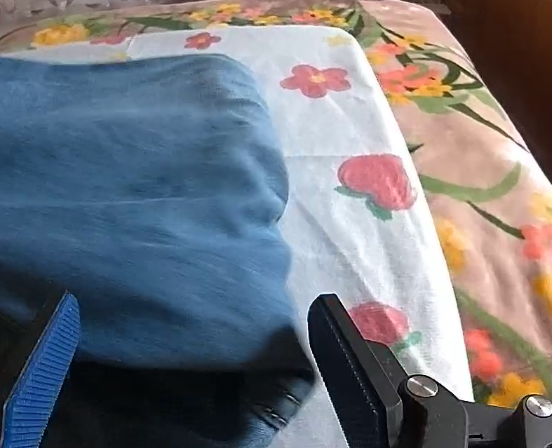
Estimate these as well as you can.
Question: does the spot at pixel x=438, y=404 sit further than 40 mm away from the lens
Answer yes or no.
Answer: yes

Question: How far is the spot at pixel x=437, y=1 from me, looking through this camera?
Answer: 1882 mm

Question: does the spot at pixel x=348, y=393 exceed 55 mm in distance from the camera
Answer yes or no.
Answer: yes

Question: Is the spot at pixel x=108, y=27 further back in the scene than the spot at pixel x=146, y=160? Answer yes or no.
Answer: yes

Question: Which has the larger depth value, the spot at pixel x=21, y=24 or the spot at pixel x=492, y=71?
Answer: the spot at pixel x=21, y=24

Question: Work out how far the spot at pixel x=438, y=404 is from the spot at pixel x=146, y=160.
Answer: 148 mm

